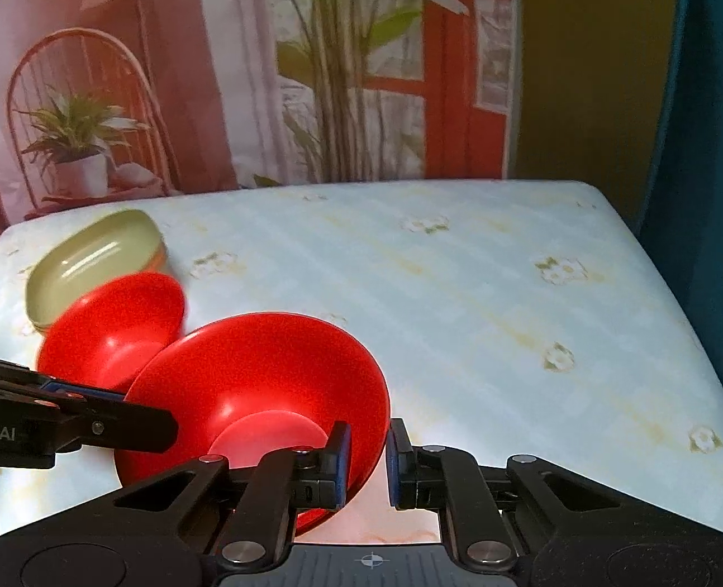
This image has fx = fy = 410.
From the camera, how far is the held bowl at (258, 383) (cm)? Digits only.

19.2

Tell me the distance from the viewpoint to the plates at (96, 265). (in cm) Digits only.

37.3

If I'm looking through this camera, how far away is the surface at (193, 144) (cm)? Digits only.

59.1

